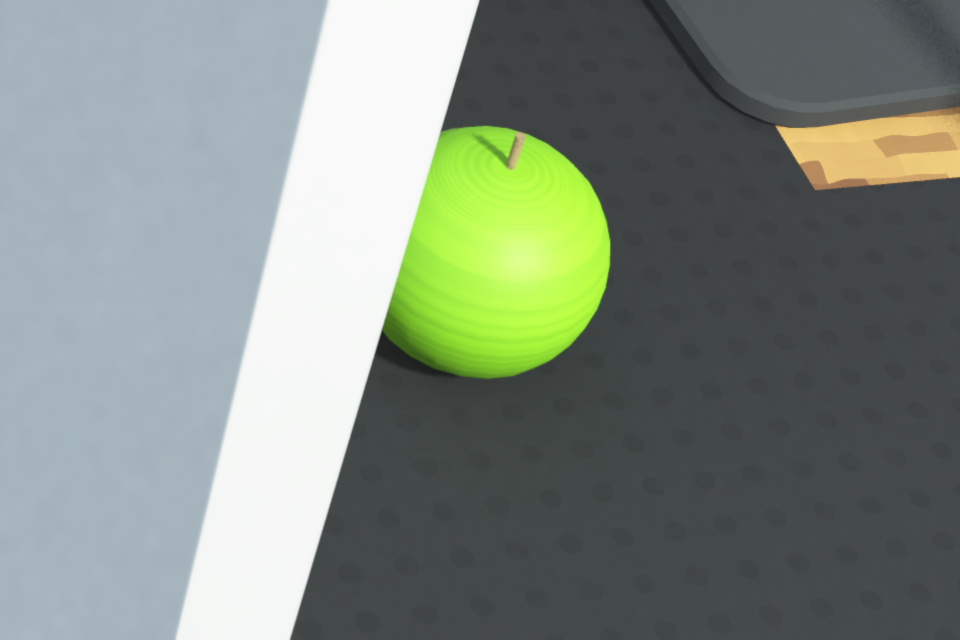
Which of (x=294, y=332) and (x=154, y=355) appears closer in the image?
(x=294, y=332)

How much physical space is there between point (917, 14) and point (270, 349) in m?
0.46

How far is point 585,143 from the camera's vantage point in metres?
0.68

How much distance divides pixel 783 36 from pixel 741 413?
15.3 centimetres

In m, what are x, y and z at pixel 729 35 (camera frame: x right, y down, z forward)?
(0.075, -0.086, 0.716)

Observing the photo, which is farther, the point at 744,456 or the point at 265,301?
the point at 744,456

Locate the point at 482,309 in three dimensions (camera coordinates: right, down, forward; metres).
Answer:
(0.001, -0.003, 0.568)

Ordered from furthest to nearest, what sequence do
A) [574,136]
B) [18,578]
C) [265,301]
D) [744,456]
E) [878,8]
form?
[878,8], [574,136], [744,456], [18,578], [265,301]

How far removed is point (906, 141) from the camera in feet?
2.35

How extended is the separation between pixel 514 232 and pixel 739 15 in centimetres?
18.8

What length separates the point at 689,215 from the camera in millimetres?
670

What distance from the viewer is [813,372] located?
0.64 m

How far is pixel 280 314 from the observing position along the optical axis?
0.33 metres

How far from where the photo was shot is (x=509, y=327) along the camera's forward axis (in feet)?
1.87

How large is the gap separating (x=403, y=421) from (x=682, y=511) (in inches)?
2.87

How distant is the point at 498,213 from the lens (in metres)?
0.57

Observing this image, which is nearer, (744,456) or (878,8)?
(744,456)

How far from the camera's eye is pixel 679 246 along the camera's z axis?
0.66m

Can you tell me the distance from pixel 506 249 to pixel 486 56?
147 millimetres

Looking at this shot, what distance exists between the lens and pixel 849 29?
0.73m

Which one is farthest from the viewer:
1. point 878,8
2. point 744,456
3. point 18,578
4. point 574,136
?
point 878,8

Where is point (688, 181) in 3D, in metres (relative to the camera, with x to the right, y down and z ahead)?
(0.060, -0.040, 0.681)
